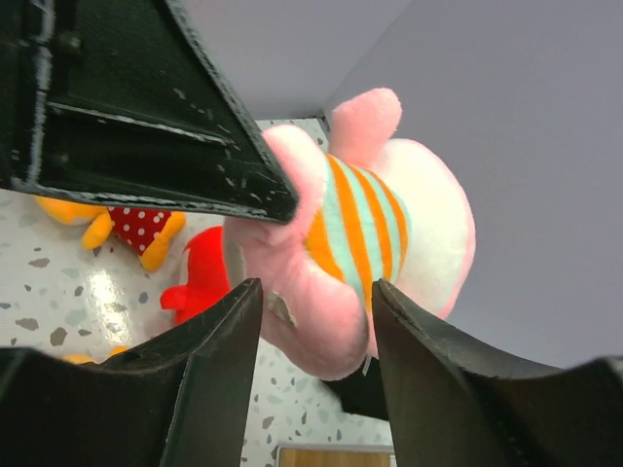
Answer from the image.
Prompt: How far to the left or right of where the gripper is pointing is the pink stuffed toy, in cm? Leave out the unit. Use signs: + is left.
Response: -3.0

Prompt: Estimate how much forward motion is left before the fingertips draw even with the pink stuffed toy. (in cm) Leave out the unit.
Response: 3.5

